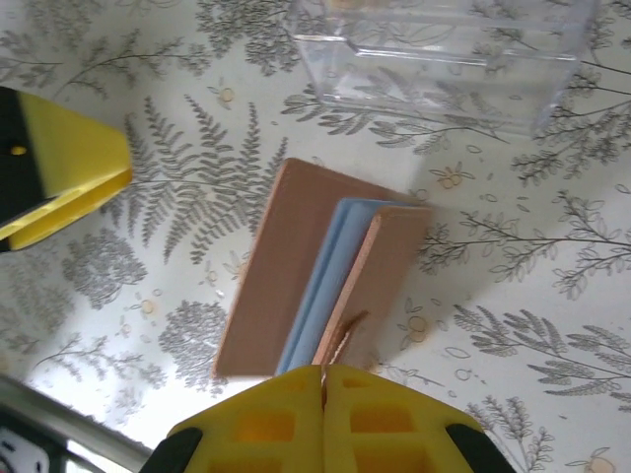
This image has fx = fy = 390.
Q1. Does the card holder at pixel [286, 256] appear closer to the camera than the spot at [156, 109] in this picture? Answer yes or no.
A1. yes

